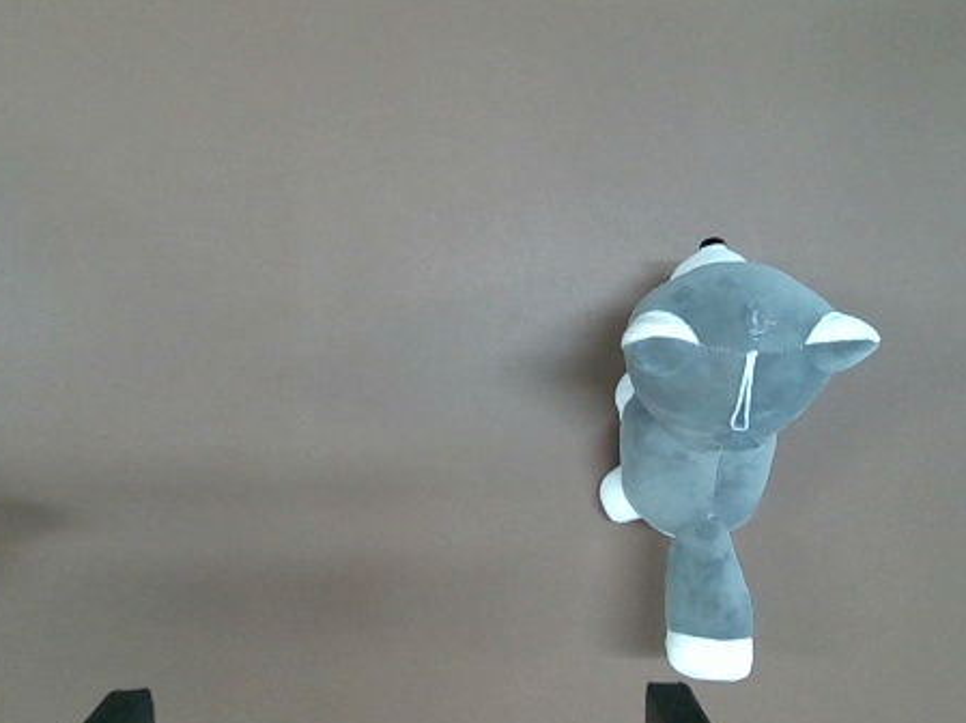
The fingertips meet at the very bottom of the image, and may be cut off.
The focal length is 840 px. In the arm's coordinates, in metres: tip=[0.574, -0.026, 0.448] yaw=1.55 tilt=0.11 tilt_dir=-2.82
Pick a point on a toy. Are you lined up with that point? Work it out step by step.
Toy: pixel (732, 349)
Spot straight below the gripper: (459, 467)
Error right in the image ≈ 0.153 m
Error up in the image ≈ 0.079 m
Image right, in the arm's axes = (cos(yaw), sin(yaw)) = (cos(1.55), sin(1.55)) = (0.021, 1.000)
Image up, in the arm's axes = (-sin(yaw), cos(yaw)) = (-1.000, 0.021)
Move = error right · image right + error up · image up = 0.153 · (0.021, 1.000) + 0.079 · (-1.000, 0.021) = (-0.076, 0.155) m
Goal = tip + move = (0.574, -0.026) + (-0.076, 0.155) = (0.498, 0.129) m
Length of the move = √((-0.076)² + 0.155²) = 0.173 m
Lined up (within 0.02 m)? 0.173 ≥ 0.02, so no
